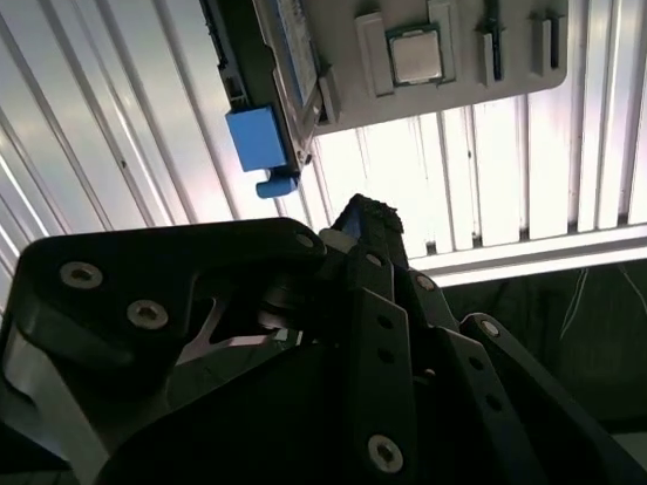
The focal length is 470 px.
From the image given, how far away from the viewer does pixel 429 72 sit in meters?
0.317

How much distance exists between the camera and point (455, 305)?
1.438 m

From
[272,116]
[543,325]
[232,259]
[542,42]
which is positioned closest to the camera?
[232,259]

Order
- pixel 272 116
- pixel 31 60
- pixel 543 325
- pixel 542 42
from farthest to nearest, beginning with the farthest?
pixel 543 325 > pixel 31 60 > pixel 542 42 > pixel 272 116

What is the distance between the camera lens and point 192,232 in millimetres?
96

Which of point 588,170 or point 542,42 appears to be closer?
point 542,42

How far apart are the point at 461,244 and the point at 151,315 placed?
362 millimetres

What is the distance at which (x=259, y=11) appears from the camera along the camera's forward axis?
18.5 centimetres

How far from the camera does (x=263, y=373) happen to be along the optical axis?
0.078 metres

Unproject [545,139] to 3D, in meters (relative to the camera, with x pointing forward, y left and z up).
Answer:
(0.353, -0.171, 0.079)

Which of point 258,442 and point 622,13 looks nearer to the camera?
point 258,442

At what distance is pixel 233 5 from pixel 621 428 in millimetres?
2016

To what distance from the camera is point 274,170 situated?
0.214 metres

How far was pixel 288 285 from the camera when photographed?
0.356 ft

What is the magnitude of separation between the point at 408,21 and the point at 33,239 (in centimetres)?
38.1

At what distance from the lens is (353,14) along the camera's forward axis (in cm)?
31.2

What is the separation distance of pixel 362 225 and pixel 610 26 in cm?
28.4

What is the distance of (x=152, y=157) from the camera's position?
0.388 metres

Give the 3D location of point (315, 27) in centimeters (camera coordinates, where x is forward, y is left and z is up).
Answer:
(31.7, 0.5, 14.6)

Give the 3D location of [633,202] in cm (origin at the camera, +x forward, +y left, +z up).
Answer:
(37.0, -25.4, 3.3)

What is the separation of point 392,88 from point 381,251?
22.4cm

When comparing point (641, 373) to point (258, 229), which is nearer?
point (258, 229)

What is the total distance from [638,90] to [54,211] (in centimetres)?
48.5
